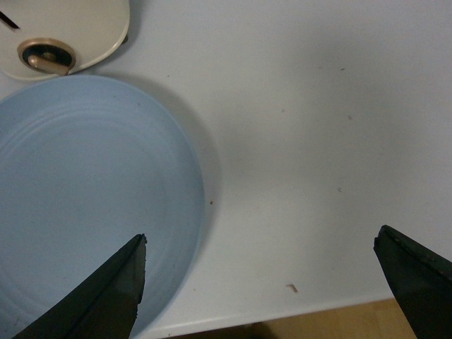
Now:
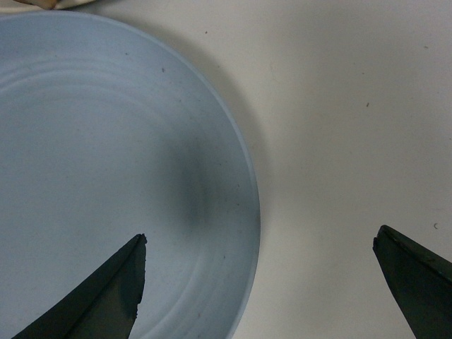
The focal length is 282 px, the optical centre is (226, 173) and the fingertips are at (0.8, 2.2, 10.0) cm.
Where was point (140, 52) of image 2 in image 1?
[123, 94]
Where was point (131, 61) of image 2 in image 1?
[117, 100]
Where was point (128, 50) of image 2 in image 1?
[115, 94]
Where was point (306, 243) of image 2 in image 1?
[247, 211]
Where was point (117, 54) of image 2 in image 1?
[108, 98]
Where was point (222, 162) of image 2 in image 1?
[182, 159]
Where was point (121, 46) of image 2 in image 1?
[110, 92]
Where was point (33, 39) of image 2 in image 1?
[53, 95]
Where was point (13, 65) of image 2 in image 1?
[41, 113]
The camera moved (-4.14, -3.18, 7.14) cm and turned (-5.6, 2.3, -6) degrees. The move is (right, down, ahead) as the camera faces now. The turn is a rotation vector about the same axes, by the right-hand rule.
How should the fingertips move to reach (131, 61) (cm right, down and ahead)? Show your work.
Same point in image 1: (117, 100)
Lens distortion: small
Corrected for the turn = (117, 100) rotated by (5.6, -2.3, 6) degrees = (110, 56)
Shift in x = 110 - 131 = -21 px
Pixels from centre = 110 - 226 = -116 px
Depth = (focal length × move right - pixels from centre × move ahead) / shift = (282 × (-4.14) - (-116) × 7.14) / (-21) = (-1167.48 - (-828.24)) / (-21) = -339.24 / (-21) = 16.2 cm
Right of the camera = (x - centre x) × depth / focal length = (131 - 226) × 16.2 / 282 = -5.5 cm
Down from the camera = (y - centre y) × depth / focal length = (61 - 173) × 16.2 / 282 = -6.4 cm
From the fingertips = (right, down, depth) - fingertips = (-5.5, -6.4, 16.2) - (0.8, 2.2, 10.0) = (-6.3, -8.6, 6.2) cm
Between the fingers? no
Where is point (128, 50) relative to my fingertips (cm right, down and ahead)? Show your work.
Same point in image 1: (115, 94)
Lens distortion: small
Corrected for the turn = (115, 94) rotated by (5.6, -2.3, 6) degrees = (108, 49)
Shift in x = 108 - 128 = -20 px
Pixels from centre = 108 - 226 = -118 px
Depth = (focal length × move right - pixels from centre × move ahead) / shift = (282 × (-4.14) - (-118) × 7.14) / (-20) = (-1167.48 - (-842.52)) / (-20) = -324.96 / (-20) = 16.2 cm
Right of the camera = (x - centre x) × depth / focal length = (128 - 226) × 16.2 / 282 = -5.6 cm
Down from the camera = (y - centre y) × depth / focal length = (50 - 173) × 16.2 / 282 = -7.1 cm
From the fingertips = (right, down, depth) - fingertips = (-5.6, -7.1, 16.2) - (0.8, 2.2, 10.0) = (-6.4, -9.3, 6.2) cm
Between the fingers? no
